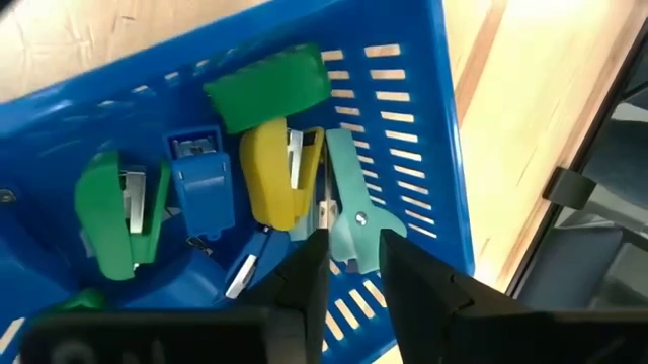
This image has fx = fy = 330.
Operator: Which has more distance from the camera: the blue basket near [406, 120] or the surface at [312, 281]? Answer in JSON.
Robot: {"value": "blue basket near [406, 120]"}
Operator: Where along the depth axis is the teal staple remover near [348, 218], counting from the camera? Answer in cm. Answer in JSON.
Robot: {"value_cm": 11.7}
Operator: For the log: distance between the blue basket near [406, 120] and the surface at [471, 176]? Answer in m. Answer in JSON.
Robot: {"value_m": 0.109}
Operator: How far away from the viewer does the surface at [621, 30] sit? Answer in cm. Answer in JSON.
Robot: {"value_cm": 20.9}
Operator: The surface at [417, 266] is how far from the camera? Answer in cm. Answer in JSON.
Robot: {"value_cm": 7.6}
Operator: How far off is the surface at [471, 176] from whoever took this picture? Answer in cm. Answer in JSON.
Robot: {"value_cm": 19.2}
